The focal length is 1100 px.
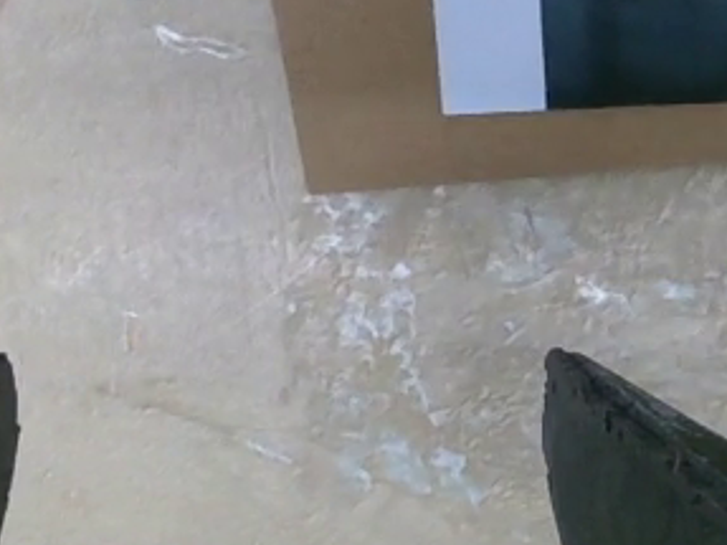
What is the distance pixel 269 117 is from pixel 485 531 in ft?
0.302

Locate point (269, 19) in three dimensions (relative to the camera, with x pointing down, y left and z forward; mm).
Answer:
(-45, 17, 192)

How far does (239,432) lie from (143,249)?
43 mm

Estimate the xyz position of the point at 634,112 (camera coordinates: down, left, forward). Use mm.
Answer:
(-26, -44, 181)

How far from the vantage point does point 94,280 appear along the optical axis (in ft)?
0.733

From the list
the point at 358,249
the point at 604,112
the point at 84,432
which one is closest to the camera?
the point at 604,112

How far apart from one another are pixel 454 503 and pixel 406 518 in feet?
0.036

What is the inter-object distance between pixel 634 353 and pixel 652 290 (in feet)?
0.042

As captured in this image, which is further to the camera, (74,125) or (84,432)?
(84,432)

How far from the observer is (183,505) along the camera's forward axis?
241mm

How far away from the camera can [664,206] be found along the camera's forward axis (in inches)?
7.40

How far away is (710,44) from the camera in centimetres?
17.2

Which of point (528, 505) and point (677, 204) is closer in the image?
point (677, 204)

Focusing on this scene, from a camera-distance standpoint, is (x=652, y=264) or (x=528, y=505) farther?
(x=528, y=505)

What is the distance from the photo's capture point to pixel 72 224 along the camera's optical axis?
219mm

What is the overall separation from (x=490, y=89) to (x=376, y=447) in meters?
0.078

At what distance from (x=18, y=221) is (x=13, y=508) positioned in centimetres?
7.3

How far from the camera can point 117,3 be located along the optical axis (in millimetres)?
197

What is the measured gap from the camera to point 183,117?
0.203 metres

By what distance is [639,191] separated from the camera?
0.188 meters

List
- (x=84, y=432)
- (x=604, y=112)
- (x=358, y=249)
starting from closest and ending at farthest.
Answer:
(x=604, y=112), (x=358, y=249), (x=84, y=432)

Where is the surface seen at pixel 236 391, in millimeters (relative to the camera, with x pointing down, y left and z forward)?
(24, 26, 225)

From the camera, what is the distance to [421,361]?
0.693ft
